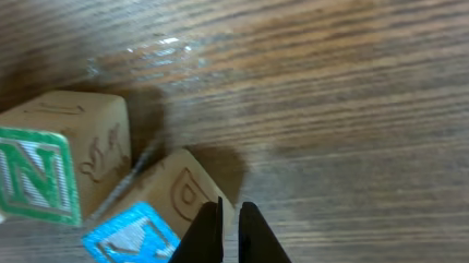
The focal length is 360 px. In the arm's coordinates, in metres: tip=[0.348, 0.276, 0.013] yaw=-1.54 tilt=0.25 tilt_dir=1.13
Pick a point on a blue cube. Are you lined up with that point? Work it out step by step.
Blue cube: at (134, 244)
Going straight down, the gripper lands at: (246, 172)
Offset right in the picture: about -0.025 m
Offset up in the picture: about -0.009 m
Picture right, in the arm's axes = (cos(yaw), sin(yaw)) = (cos(-1.54), sin(-1.54)) = (0.031, -1.000)
Picture up, in the arm's axes = (-sin(yaw), cos(yaw)) = (1.000, 0.031)
Move = offset right * picture right + offset up * picture up = -0.025 * (0.031, -1.000) + (-0.009) * (1.000, 0.031) = (-0.010, 0.025) m
New position = tip + move = (0.348, 0.276) + (-0.010, 0.025) = (0.338, 0.301) m
Length of the move = sqrt((-0.010)^2 + 0.025^2) = 0.027 m
Lined up (within 0.02 m)? 0.027 >= 0.02, so no
